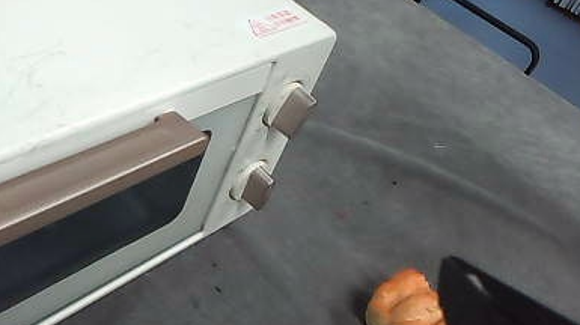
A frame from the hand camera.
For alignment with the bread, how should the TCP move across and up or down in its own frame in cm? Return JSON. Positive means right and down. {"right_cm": 15.2, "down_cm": 24.6}
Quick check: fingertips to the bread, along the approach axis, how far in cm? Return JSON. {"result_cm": 31.6}
